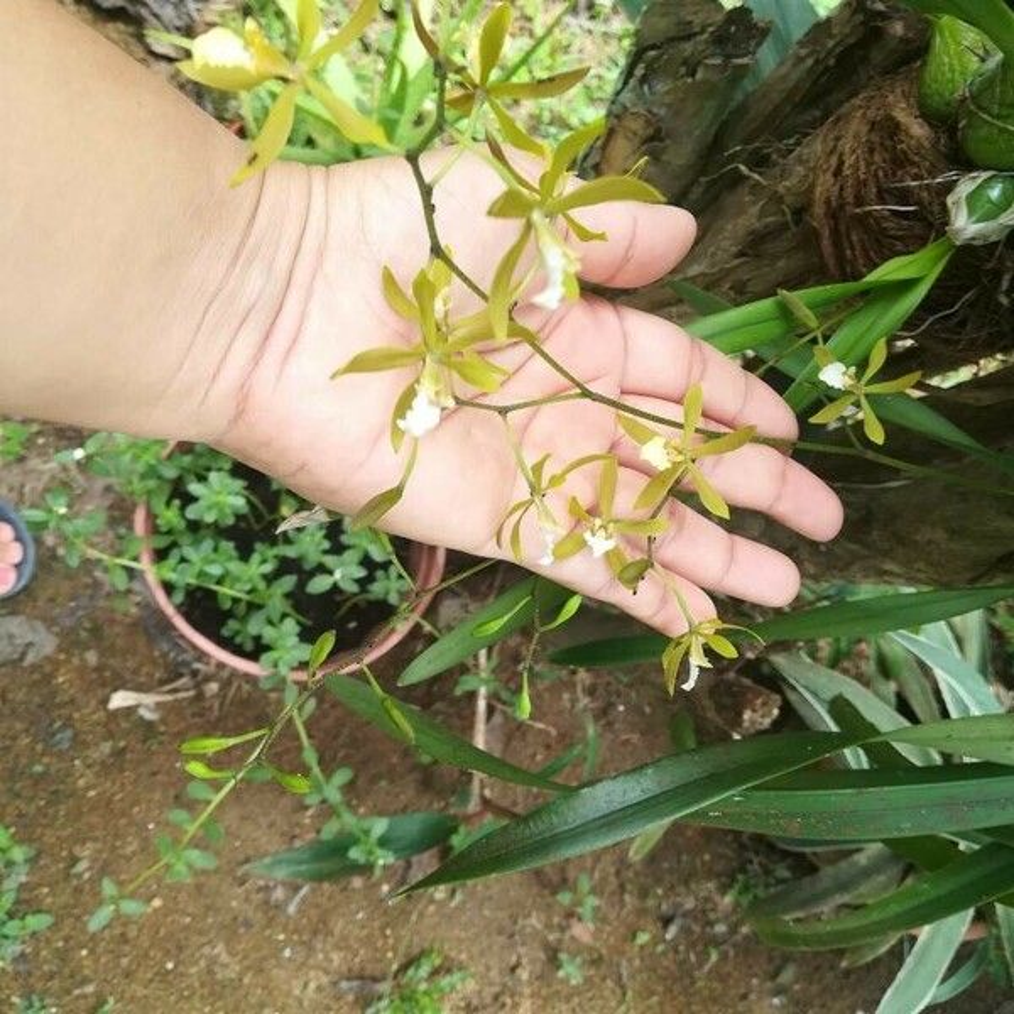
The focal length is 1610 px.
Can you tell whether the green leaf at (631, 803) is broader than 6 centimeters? No.
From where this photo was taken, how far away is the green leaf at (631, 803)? 79.3 centimeters.
